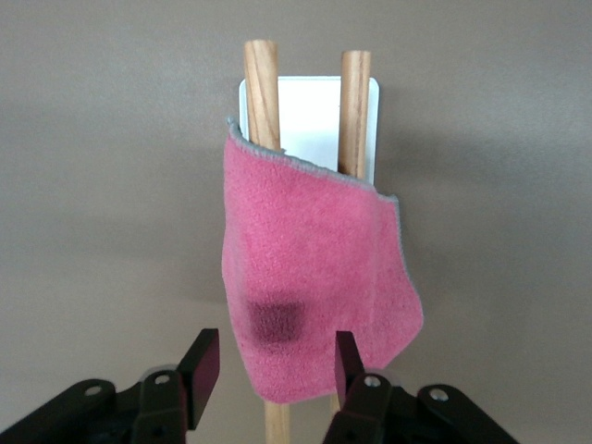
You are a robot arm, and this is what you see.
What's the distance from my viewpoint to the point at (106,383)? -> 11.2 cm
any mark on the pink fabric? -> Yes, there's a dark smudge on its lower left part.
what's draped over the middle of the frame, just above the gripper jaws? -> a pink cloth
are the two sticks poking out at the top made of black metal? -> No, they're light-coloured wood.
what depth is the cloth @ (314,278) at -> 18.3 cm
